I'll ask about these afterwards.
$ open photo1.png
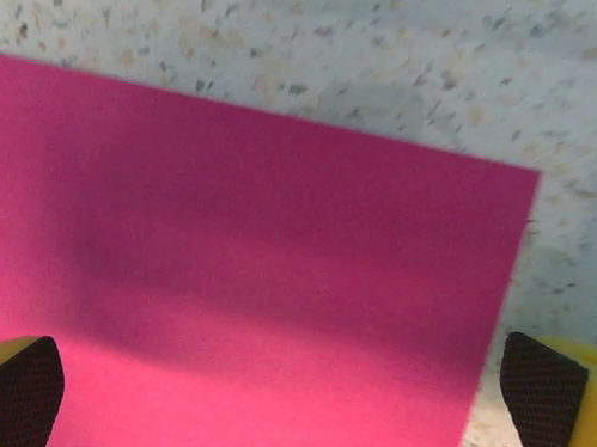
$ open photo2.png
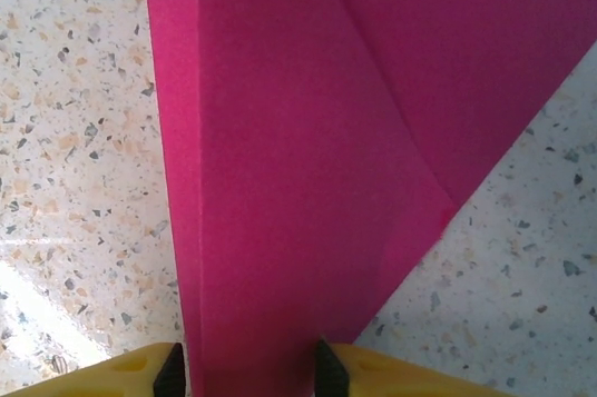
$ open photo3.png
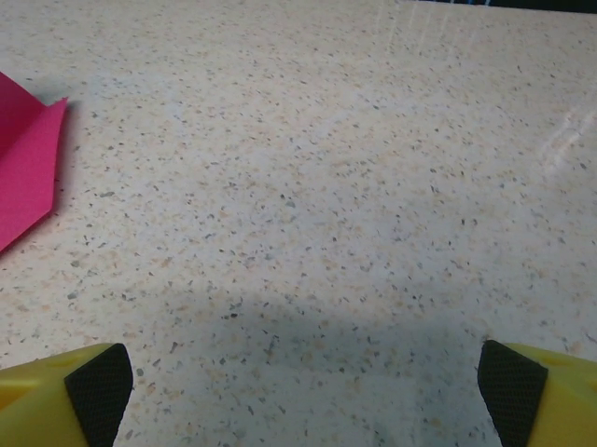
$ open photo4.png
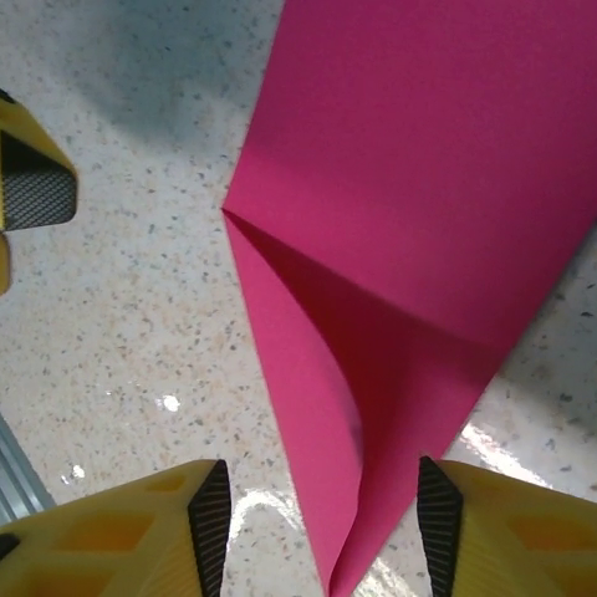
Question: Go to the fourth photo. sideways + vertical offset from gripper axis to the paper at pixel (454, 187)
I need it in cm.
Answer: right: 3.1; up: 4.6

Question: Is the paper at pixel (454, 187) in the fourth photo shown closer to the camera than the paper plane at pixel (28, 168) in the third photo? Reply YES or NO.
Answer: YES

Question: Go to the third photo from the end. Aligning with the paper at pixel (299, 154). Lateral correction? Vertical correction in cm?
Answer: right: 1.1; up: 3.9

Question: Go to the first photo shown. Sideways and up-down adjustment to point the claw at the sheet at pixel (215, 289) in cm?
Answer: left: 1.5; up: 0.4

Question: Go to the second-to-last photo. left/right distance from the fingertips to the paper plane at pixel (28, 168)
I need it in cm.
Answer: left: 15.4

